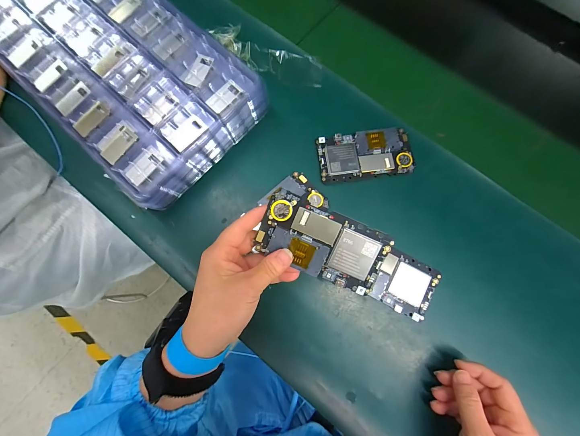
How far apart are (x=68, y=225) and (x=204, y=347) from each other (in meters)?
0.398

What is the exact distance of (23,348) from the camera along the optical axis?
0.932 meters

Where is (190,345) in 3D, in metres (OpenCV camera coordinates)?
(-0.081, 0.104, 0.204)

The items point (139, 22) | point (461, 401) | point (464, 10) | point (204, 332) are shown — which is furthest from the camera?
point (464, 10)

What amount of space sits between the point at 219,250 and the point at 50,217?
0.394 m

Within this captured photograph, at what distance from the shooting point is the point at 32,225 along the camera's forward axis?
1.328 ft

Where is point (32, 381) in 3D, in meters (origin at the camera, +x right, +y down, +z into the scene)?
(-0.971, 0.617, 0.940)

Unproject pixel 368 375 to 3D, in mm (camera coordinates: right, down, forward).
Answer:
(91, 183, 290)

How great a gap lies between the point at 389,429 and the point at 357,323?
0.363ft

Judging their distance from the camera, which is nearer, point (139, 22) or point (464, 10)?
point (139, 22)

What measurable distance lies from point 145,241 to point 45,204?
0.899ft

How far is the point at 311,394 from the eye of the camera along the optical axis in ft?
0.922

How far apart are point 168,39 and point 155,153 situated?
0.156m

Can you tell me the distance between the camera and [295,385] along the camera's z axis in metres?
0.283

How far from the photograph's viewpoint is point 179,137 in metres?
0.296

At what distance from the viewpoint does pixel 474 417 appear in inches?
9.16

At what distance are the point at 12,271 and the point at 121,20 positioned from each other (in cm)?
41.7

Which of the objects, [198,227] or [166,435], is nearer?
[166,435]

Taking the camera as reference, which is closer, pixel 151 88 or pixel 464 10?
pixel 151 88

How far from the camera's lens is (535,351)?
13.35 inches

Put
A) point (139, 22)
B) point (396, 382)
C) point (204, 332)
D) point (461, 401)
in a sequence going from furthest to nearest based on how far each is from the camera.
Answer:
1. point (139, 22)
2. point (396, 382)
3. point (461, 401)
4. point (204, 332)

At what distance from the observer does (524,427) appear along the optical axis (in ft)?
0.734

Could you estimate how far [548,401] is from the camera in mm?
328
